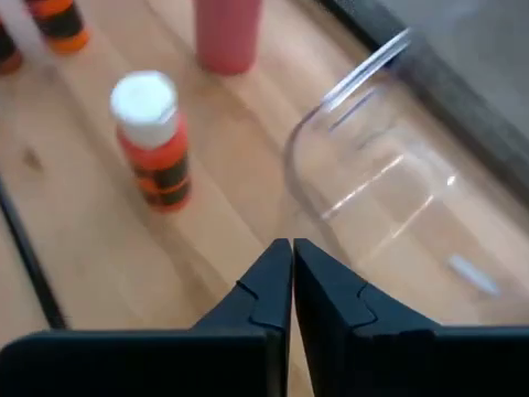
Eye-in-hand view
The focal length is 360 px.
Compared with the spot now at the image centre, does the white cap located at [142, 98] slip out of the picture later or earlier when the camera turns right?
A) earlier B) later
A)
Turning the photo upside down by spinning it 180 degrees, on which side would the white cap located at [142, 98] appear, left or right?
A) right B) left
A)
